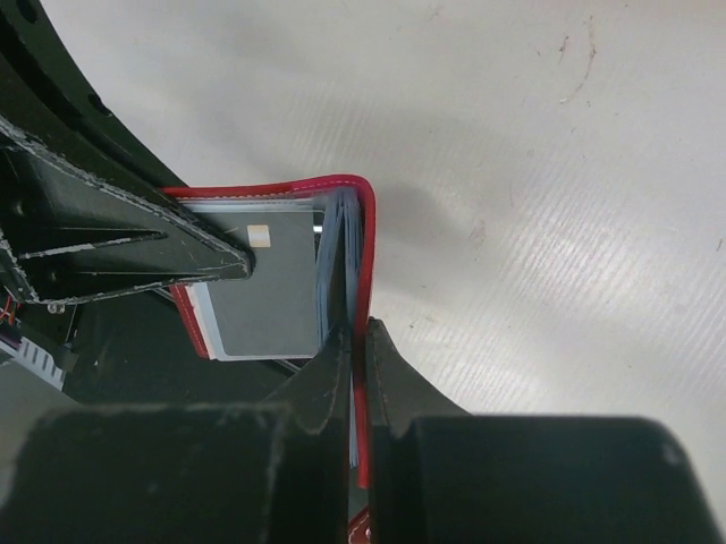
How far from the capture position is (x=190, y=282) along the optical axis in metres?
0.186

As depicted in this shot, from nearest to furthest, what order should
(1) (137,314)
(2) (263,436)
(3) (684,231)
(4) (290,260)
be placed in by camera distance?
(2) (263,436)
(4) (290,260)
(3) (684,231)
(1) (137,314)

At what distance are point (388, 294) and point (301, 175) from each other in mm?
102

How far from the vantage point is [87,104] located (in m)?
0.159

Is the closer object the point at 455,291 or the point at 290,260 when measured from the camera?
the point at 290,260

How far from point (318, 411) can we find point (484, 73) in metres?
0.253

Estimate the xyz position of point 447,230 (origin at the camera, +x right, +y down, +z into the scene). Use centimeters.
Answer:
(5.4, -3.1, 28.6)

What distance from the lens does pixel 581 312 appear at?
27.2 centimetres

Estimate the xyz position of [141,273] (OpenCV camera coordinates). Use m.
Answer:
(-0.092, -0.002, 0.181)

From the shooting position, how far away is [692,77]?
238mm

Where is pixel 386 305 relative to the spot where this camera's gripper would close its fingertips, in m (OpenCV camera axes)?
(0.017, 0.001, 0.156)

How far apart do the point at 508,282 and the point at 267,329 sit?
156 millimetres

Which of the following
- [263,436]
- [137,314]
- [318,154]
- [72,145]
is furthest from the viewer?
[137,314]

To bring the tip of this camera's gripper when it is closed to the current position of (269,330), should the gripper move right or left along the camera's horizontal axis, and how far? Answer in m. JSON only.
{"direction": "left", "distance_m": 0.044}

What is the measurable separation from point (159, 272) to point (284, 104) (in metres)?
0.169

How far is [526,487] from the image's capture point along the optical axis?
0.030 m

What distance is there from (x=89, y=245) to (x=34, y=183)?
27mm

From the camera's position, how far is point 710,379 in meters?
0.258

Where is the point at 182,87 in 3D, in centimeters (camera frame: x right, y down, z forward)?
(-13.3, -13.9, 32.0)

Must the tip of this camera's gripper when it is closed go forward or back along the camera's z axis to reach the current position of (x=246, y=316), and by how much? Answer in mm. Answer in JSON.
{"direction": "forward", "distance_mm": 57}

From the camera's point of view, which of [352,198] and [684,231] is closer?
[352,198]

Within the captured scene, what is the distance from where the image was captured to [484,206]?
0.909ft

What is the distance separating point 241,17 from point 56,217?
211 mm

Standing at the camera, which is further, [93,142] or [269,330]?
[269,330]

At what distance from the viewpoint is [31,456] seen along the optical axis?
0.103 ft

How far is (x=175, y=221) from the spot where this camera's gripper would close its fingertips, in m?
0.082

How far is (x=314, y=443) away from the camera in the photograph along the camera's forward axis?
0.042 metres
